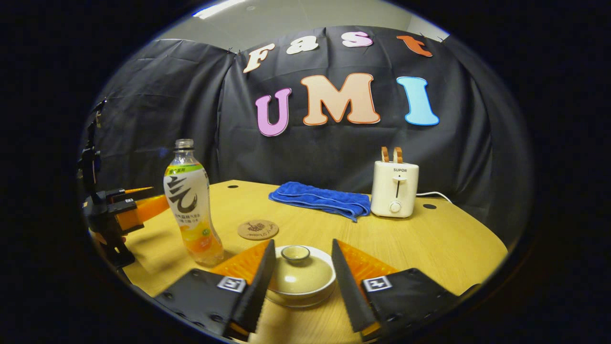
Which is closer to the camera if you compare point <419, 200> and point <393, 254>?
point <393, 254>
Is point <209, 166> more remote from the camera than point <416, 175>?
yep
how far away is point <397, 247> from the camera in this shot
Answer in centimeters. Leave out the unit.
23
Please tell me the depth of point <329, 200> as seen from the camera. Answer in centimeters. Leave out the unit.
46
